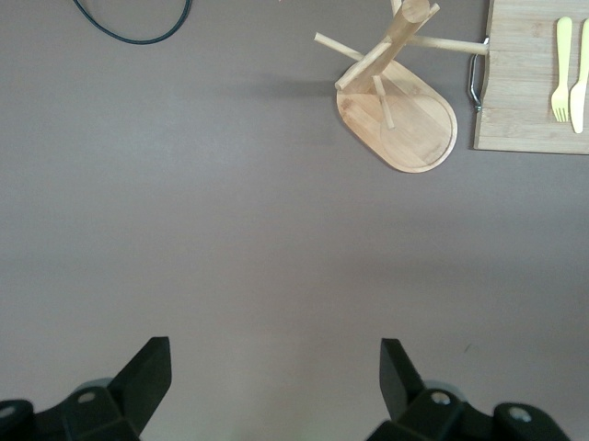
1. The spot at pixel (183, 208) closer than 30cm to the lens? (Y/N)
N.
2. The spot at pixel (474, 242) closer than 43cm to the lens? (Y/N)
N.
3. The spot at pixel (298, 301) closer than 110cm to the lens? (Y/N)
Y.
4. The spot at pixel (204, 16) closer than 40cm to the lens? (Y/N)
N.
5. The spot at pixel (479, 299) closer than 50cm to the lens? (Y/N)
N.
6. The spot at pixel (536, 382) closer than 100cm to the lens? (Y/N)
Y.
